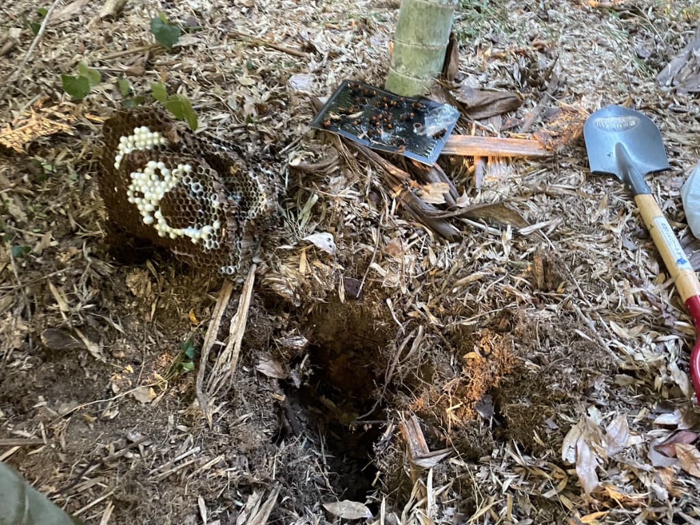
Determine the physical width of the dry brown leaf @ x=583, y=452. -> 4.4cm wide.
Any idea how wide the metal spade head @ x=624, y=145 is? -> It's about 15.0cm across.
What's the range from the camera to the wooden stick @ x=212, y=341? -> The camera is 97.3cm from the wooden stick @ x=212, y=341.
